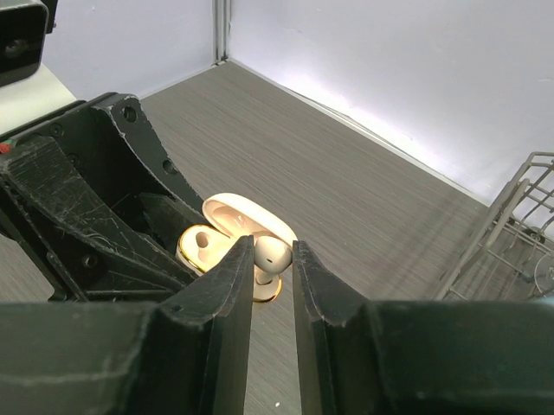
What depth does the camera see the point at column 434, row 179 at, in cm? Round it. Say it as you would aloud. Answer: sixty-five centimetres
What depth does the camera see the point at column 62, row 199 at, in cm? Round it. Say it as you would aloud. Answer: fourteen centimetres
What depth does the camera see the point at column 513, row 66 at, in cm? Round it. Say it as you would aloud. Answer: fifty-one centimetres
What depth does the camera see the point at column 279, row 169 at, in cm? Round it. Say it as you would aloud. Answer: sixty-two centimetres
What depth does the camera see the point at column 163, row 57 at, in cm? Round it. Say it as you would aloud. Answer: seventy-seven centimetres
